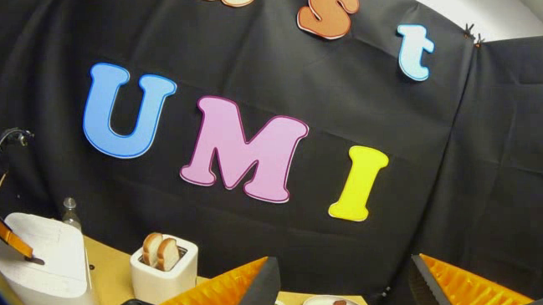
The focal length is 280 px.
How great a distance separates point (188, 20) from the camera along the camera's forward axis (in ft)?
2.56

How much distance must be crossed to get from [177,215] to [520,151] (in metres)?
1.22

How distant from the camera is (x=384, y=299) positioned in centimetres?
97.8

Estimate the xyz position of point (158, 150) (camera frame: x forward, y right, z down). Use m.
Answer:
(0.825, -0.374, -0.002)

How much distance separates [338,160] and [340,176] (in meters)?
0.07

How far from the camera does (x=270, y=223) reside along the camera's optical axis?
893mm

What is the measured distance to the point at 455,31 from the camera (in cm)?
99.4

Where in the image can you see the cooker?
(45, 267)

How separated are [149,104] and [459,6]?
170.6 cm

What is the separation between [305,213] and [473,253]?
0.64 m

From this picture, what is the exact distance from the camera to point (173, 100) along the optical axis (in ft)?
2.67

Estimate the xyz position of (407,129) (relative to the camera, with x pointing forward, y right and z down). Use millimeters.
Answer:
(946, 523, -102)

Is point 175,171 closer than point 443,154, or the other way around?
point 175,171

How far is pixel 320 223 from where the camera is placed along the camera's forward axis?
3.013 feet

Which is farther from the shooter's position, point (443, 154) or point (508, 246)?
point (443, 154)

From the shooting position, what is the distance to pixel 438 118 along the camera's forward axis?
97.3 centimetres

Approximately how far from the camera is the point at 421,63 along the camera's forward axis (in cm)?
95.7
